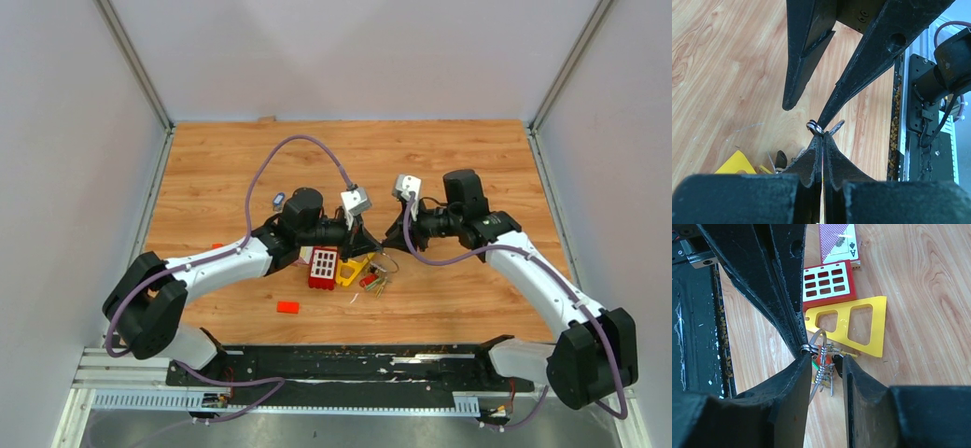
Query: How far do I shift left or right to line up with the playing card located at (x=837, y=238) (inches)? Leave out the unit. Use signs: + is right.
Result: +0.4
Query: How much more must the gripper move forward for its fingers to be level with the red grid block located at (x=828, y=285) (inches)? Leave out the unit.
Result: 6.9
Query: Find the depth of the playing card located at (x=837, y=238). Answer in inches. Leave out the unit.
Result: 13.6
